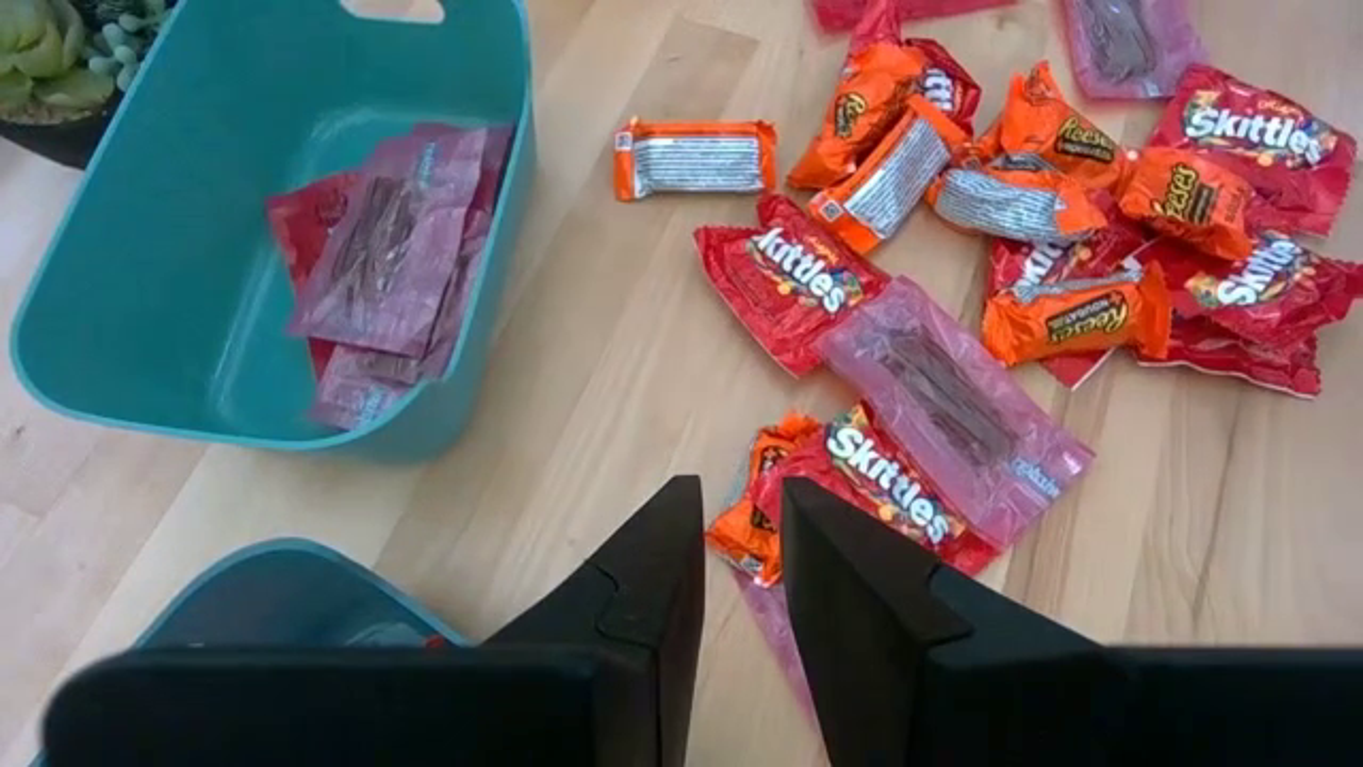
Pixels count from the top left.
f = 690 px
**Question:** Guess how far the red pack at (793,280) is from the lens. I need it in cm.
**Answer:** 30.2

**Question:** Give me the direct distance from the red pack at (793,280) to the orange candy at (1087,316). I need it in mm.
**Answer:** 121

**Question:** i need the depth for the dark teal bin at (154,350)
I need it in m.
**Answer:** 0.275

